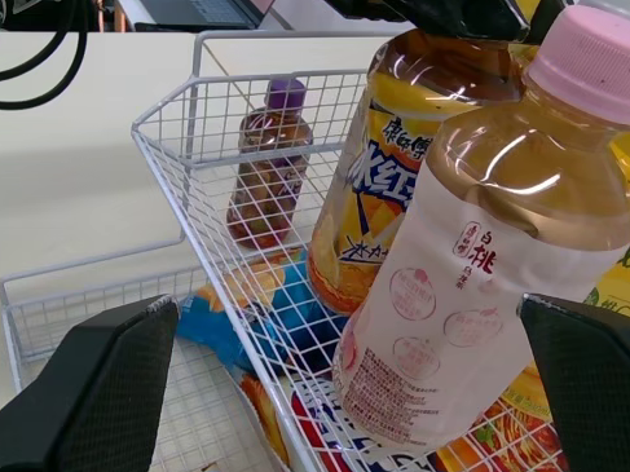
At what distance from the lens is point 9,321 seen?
0.319 metres

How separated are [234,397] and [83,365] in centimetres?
31.6

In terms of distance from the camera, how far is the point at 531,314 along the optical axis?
0.101 meters

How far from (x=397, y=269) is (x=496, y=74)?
3.15 inches

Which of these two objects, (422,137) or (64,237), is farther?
(64,237)

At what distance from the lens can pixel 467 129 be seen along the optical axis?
143mm

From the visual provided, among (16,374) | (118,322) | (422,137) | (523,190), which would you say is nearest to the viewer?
(118,322)

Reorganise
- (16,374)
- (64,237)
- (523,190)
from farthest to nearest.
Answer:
(64,237)
(16,374)
(523,190)

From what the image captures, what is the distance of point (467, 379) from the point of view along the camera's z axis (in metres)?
0.170

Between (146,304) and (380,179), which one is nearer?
(146,304)

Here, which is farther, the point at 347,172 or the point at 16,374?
the point at 16,374

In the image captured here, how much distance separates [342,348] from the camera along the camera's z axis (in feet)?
0.726

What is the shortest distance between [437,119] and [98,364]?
14.6 centimetres

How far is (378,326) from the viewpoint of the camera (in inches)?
7.24

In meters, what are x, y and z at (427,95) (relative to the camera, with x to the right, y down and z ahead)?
(0.039, -0.049, 0.179)

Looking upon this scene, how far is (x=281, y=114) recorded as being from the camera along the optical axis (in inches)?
16.30

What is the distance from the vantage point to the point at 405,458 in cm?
25.8

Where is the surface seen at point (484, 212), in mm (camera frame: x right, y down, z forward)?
(45, -6, 135)

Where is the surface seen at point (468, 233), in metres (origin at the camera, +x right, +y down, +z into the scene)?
(0.042, -0.001, 0.139)

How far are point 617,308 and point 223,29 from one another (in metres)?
1.157

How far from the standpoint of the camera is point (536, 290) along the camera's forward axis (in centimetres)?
14.0

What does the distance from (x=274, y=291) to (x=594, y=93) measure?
0.233 m

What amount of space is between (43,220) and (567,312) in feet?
1.506
